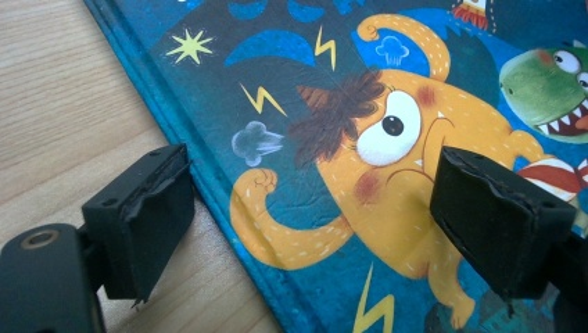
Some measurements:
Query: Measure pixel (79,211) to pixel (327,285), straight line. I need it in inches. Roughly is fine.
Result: Approximately 3 inches.
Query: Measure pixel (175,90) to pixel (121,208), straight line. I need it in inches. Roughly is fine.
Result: Approximately 2 inches.
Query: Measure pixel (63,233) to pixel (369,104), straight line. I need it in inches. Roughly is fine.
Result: Approximately 4 inches.
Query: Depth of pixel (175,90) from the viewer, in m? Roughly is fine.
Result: Maybe 0.10 metres.
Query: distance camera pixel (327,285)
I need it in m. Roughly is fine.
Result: Estimated at 0.09 metres.
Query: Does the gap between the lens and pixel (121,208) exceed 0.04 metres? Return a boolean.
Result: True
